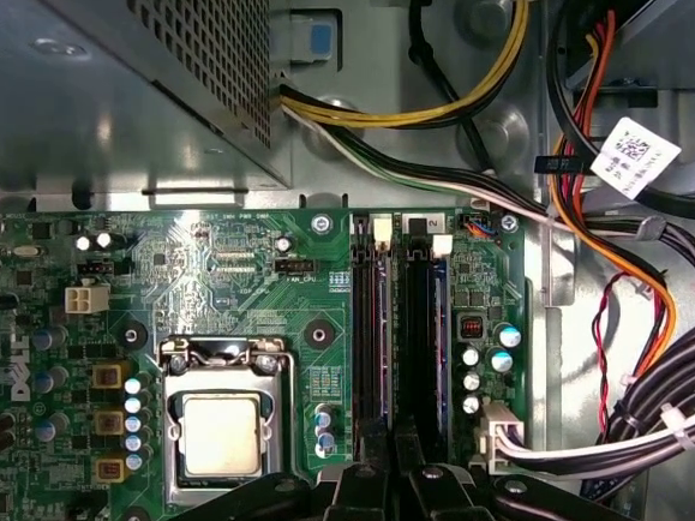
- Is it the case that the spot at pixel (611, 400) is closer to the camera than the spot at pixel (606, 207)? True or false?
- false
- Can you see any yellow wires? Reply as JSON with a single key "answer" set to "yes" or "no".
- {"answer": "yes"}
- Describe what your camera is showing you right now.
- I'm looking down into a desktop computer at a green Dell motherboard with a square metal-topped processor, memory slots and bundles of coloured cables, with black gripper parts at the bottom edge.
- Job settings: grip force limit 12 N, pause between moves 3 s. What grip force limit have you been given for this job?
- 12 N
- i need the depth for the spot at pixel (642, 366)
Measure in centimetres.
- 17.6 centimetres
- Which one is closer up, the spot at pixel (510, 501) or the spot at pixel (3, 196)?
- the spot at pixel (510, 501)
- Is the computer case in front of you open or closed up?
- The case is open, with its insides exposed.
